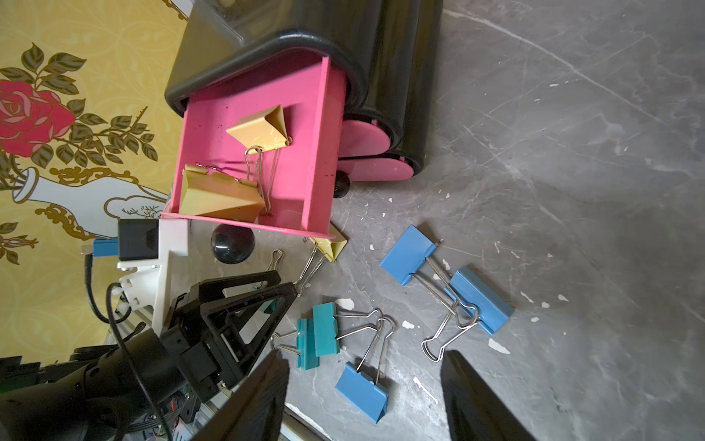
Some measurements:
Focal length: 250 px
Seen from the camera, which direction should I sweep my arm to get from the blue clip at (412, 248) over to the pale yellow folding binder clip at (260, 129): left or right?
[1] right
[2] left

2

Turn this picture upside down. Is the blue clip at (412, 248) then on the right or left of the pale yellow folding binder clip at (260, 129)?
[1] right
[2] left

2

